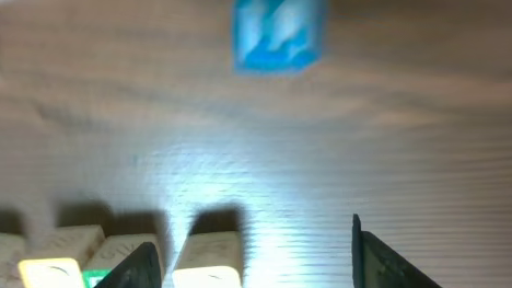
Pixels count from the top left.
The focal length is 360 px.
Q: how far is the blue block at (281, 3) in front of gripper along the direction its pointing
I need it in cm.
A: 6.7 centimeters more.
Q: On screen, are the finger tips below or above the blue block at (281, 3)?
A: The finger tips appear below the blue block at (281, 3) in the photo.
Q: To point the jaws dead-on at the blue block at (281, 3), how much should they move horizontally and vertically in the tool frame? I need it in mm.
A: It's 12 millimeters right and 62 millimeters up in the gripper's frame.
